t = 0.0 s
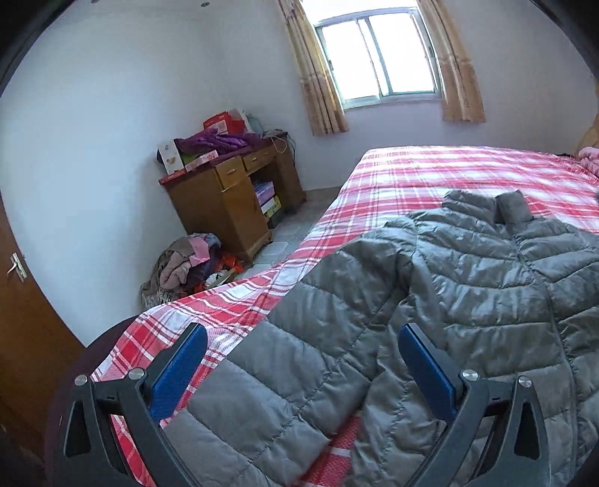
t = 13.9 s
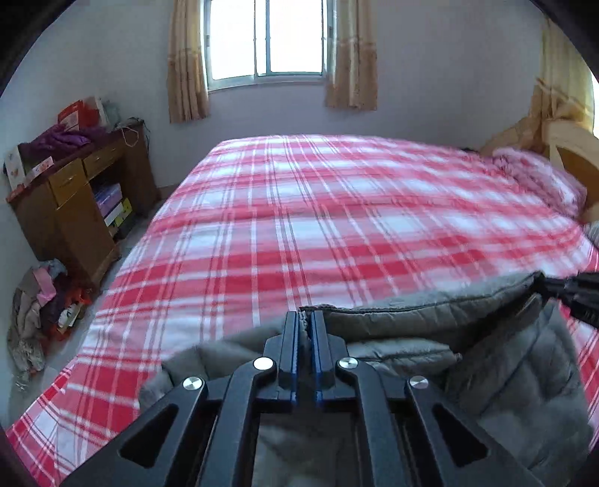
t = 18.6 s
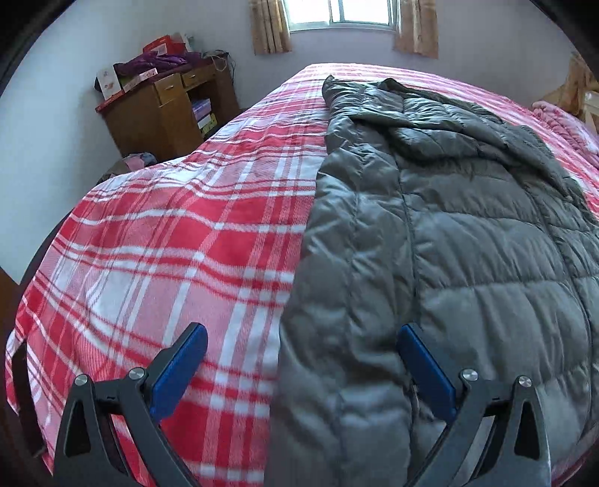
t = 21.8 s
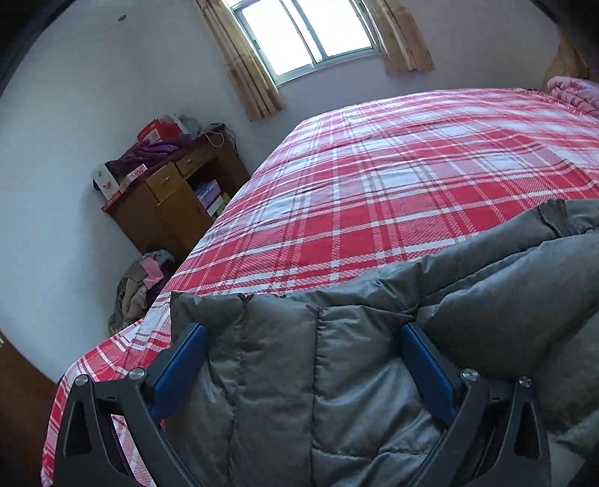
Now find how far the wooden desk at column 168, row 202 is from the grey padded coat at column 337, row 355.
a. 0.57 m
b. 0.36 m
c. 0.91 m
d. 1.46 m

d

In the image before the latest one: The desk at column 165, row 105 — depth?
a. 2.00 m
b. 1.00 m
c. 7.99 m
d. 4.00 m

b

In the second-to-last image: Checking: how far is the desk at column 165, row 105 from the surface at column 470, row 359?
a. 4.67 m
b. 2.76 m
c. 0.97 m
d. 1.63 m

d

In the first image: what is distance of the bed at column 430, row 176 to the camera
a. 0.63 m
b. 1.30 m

a

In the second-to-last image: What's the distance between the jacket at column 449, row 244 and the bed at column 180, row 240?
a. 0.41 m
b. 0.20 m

b

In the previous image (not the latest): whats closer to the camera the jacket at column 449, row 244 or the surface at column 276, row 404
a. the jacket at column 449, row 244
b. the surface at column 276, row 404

b

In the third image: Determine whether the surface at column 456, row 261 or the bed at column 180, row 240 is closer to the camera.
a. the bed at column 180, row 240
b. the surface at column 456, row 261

b

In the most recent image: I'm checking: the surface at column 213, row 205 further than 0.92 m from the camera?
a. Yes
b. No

a

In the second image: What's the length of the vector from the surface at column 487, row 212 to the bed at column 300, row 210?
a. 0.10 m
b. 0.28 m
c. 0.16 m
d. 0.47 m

d

